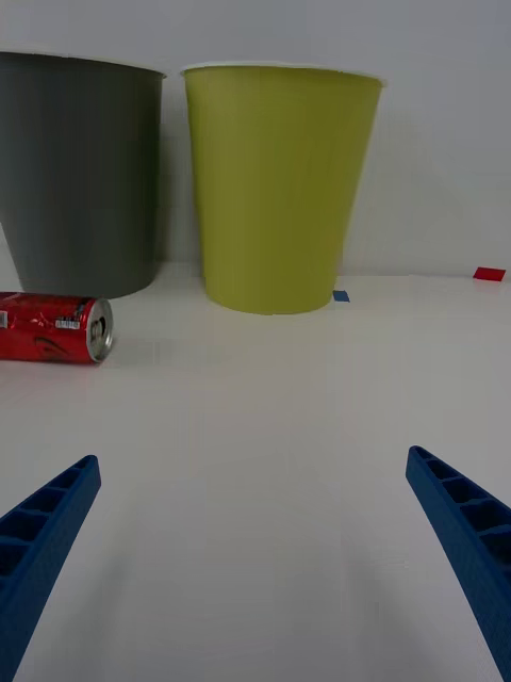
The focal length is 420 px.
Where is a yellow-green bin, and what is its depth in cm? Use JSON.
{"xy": [276, 176], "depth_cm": 38.1}
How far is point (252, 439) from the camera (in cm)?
27.3
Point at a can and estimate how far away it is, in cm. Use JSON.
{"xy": [23, 325], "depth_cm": 31.8}
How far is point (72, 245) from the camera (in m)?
0.43
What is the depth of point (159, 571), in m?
0.19
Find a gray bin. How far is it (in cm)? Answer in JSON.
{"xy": [79, 164], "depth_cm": 39.1}
